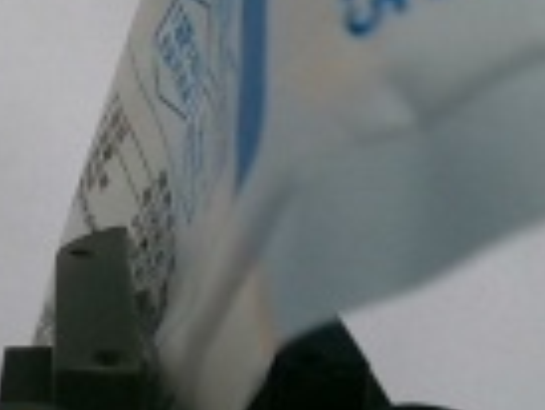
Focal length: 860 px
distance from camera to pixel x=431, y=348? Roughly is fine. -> About 24cm
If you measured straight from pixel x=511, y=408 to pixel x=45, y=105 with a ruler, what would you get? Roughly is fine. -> About 15cm
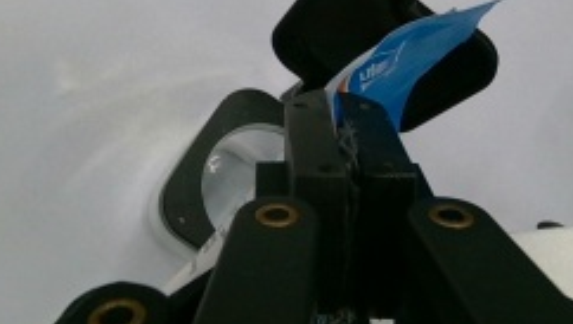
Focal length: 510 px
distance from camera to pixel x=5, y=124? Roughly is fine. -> About 26cm
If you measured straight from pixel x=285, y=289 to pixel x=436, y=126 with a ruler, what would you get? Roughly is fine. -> About 32cm
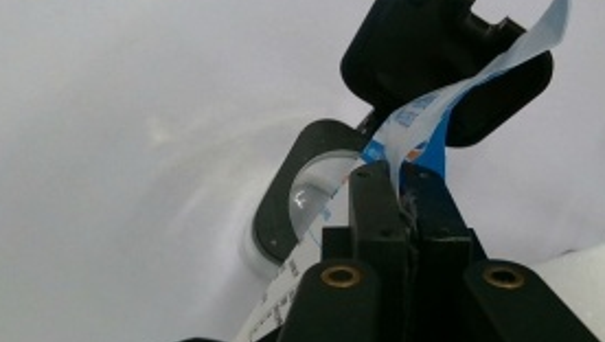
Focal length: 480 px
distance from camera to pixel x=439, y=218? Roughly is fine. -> About 9cm
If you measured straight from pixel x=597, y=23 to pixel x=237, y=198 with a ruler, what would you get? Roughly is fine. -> About 35cm
